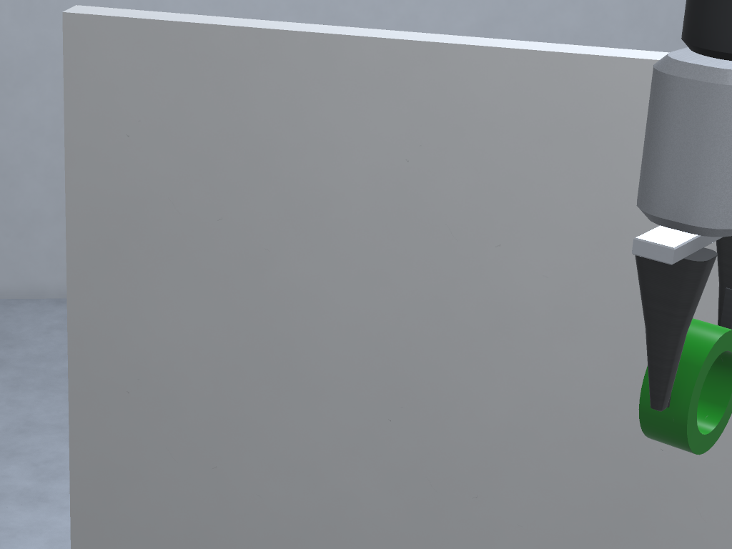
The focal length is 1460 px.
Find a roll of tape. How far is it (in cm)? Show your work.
Position in the image: (687, 390)
Endpoints: (673, 446), (708, 323)
Apparent span = sqrt((708 - 673)^2 + (446 - 323)^2) = 128 px
Physical span ≈ 4.6 cm
Distance from the camera = focal length * physical span / apparent span = 1460 * 4.6 / 128 = 52.5 cm
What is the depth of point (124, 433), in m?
0.736
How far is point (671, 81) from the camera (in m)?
0.474
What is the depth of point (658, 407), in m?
0.512
